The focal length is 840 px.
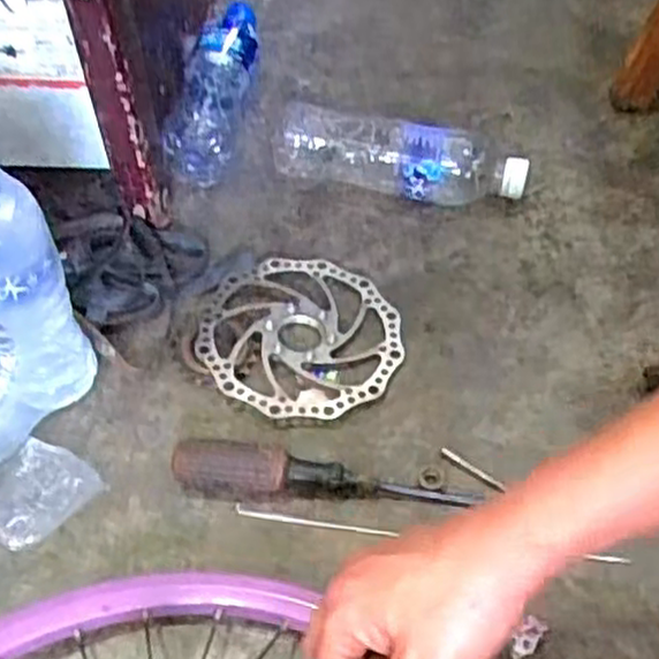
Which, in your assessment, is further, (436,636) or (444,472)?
(444,472)

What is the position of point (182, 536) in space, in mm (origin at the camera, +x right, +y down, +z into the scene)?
(-96, 135, 546)

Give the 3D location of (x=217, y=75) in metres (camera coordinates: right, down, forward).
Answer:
(-0.105, -0.238, 0.802)

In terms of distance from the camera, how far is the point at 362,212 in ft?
2.406

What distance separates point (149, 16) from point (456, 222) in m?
0.320

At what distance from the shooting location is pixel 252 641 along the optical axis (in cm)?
49.9

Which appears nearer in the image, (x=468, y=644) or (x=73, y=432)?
(x=468, y=644)

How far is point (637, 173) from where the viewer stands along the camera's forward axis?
0.757 m

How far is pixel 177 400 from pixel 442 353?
0.200m

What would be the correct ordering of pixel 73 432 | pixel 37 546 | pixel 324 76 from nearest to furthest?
pixel 37 546 → pixel 73 432 → pixel 324 76

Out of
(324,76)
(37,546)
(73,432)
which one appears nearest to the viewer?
(37,546)

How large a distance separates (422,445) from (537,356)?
11.9 cm

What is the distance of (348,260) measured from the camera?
687 millimetres

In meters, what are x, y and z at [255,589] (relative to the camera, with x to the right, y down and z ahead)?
(-0.044, 0.154, 0.494)

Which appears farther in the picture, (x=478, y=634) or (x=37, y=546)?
(x=37, y=546)

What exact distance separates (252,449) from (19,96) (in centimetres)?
35.8

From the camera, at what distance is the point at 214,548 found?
54.3cm

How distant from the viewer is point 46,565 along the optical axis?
534mm

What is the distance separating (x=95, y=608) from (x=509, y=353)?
34.4cm

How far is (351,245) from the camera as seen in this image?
70.2cm

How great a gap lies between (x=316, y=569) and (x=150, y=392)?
181 millimetres

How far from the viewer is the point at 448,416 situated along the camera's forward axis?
603 millimetres

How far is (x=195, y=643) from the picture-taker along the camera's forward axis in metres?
0.499
